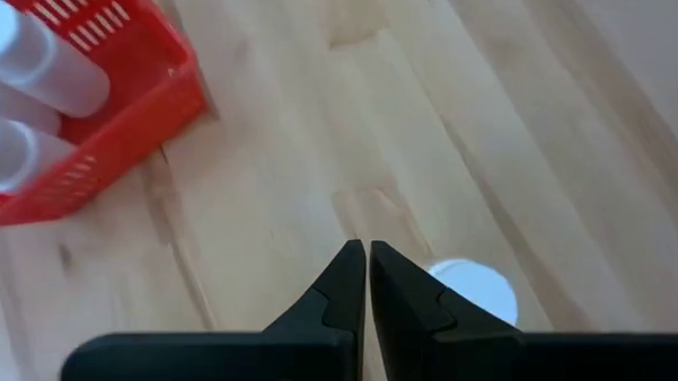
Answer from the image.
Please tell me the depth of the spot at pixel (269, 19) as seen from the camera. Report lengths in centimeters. 26.7 cm.
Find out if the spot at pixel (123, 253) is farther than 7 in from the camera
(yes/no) Yes.
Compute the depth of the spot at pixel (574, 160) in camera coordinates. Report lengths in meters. 0.235 m.
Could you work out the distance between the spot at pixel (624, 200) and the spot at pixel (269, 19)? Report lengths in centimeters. 26.7 cm.
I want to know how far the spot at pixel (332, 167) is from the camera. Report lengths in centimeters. 24.2 cm.
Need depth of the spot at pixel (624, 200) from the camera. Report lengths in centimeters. 22.8 cm.
